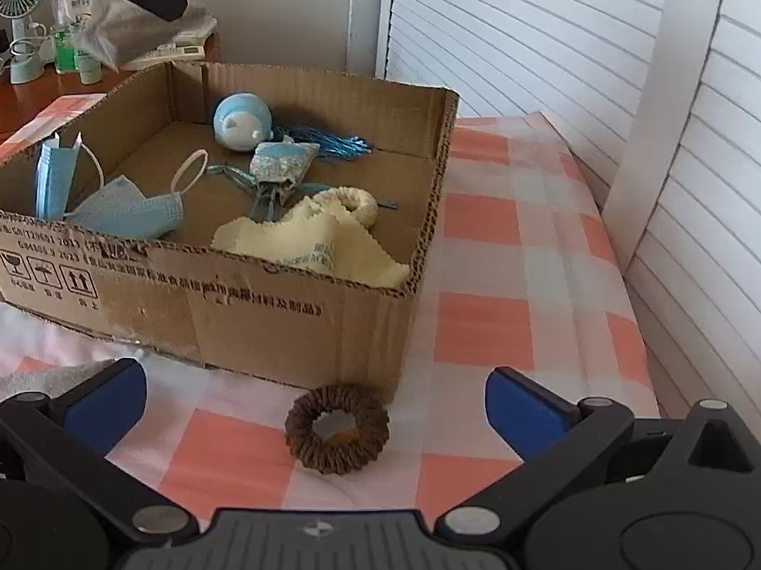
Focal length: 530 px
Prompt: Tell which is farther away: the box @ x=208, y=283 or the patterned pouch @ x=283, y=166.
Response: patterned pouch

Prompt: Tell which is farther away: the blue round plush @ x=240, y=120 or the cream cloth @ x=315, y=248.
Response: blue round plush

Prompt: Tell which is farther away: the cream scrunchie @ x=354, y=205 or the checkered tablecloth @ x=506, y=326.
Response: cream scrunchie

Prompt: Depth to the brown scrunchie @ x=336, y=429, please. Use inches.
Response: 9.3

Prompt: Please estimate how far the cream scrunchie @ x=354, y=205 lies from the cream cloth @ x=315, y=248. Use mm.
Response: 66

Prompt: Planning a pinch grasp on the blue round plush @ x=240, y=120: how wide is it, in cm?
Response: 4.7

